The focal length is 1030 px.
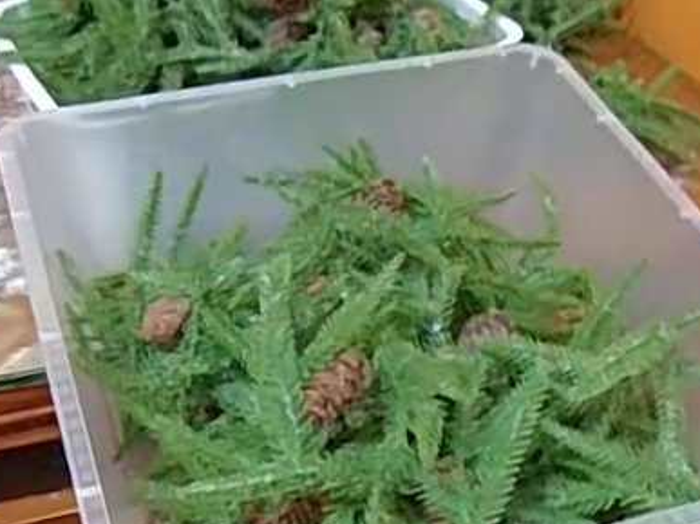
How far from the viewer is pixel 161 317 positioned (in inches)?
18.36

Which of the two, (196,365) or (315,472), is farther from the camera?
(196,365)

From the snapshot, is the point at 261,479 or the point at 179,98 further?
the point at 179,98

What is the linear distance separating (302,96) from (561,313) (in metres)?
0.181

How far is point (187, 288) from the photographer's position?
46.6 cm

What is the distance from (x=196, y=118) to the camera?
0.569 metres

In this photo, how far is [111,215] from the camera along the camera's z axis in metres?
0.614

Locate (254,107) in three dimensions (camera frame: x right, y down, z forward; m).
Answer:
(-0.052, -0.083, 0.569)

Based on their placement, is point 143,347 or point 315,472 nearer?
point 315,472

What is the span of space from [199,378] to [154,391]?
0.021 m

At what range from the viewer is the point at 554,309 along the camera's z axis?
52.0 cm

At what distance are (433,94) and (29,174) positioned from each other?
0.230 metres

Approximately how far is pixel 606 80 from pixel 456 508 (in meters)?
0.539

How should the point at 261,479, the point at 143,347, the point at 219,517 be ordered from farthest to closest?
the point at 143,347 > the point at 219,517 > the point at 261,479

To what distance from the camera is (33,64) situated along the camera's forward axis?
632 millimetres

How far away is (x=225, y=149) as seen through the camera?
593mm

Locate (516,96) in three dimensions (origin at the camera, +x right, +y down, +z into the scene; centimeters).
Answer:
(9.3, -9.2, 59.6)

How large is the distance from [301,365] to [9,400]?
252mm

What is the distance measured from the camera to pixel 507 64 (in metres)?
0.584

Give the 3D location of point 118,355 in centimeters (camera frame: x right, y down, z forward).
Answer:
(-11.2, 4.5, 49.5)

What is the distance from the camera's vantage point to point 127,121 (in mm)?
557

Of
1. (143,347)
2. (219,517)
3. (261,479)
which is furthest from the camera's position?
(143,347)

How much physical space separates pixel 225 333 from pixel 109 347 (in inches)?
2.98
